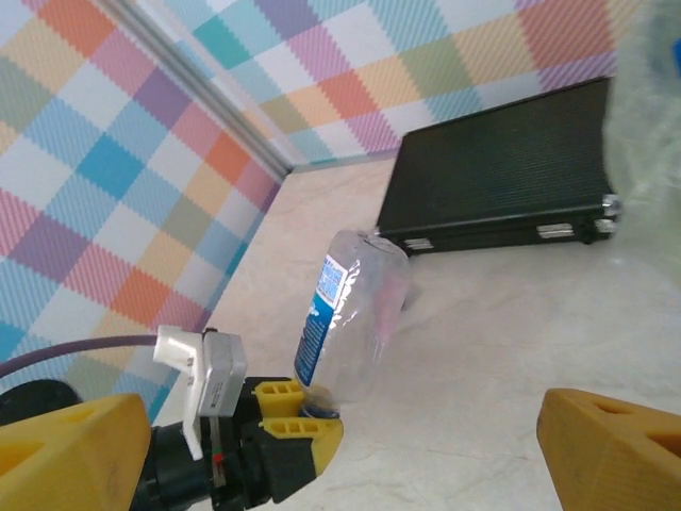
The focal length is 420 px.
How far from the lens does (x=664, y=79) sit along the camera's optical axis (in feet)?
0.632

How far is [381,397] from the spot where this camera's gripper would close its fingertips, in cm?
44.7

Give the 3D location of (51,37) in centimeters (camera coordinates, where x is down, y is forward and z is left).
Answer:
(-35.6, 67.3, 46.1)

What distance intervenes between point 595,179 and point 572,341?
0.168 metres

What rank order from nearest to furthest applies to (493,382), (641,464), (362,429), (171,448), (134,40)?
(641,464)
(171,448)
(493,382)
(362,429)
(134,40)

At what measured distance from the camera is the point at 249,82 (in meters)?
0.807

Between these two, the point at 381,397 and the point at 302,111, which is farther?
the point at 302,111

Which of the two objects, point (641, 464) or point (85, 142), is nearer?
point (641, 464)

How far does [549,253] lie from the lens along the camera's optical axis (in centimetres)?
48.6

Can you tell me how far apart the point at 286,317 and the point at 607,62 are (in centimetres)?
56.9

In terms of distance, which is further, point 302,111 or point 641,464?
point 302,111

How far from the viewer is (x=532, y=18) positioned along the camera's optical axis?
0.497 meters

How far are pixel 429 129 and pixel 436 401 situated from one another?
39.8cm

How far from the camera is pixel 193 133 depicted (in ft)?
2.821

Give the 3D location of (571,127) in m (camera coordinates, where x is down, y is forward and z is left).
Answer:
(-0.151, 0.483, -0.275)

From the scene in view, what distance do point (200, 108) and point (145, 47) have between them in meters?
0.144

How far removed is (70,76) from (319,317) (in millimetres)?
686

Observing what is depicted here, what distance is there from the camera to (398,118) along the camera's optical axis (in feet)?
2.396

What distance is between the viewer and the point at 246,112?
2.936ft

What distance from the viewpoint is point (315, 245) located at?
76.2 centimetres

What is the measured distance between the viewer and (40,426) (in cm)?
7.4

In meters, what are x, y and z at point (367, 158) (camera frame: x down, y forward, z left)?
(-0.198, 0.839, -0.064)

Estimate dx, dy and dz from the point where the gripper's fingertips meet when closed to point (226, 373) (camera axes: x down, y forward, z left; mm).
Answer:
(36, 163, 69)

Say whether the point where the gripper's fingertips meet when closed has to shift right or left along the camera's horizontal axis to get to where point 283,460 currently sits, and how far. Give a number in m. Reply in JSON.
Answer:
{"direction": "left", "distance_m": 0.037}

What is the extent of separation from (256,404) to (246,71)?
2.189 feet

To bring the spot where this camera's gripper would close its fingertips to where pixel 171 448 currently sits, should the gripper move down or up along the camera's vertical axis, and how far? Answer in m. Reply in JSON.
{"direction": "down", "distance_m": 0.095}

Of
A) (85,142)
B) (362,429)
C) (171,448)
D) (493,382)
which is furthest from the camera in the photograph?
(85,142)
